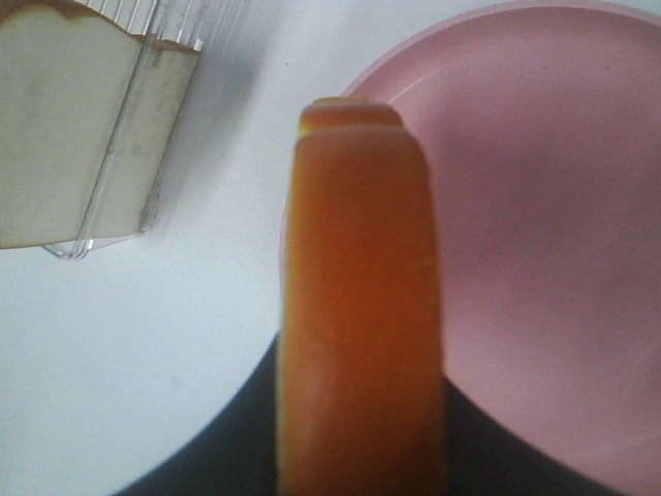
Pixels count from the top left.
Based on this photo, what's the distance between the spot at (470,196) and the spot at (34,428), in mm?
around 309 millimetres
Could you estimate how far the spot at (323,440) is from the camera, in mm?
around 61 millimetres
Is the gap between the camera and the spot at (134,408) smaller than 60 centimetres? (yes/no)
yes
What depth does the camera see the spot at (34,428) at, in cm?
around 33.6 centimetres
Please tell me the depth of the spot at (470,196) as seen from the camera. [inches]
around 9.2 inches
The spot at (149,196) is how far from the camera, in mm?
around 291 millimetres
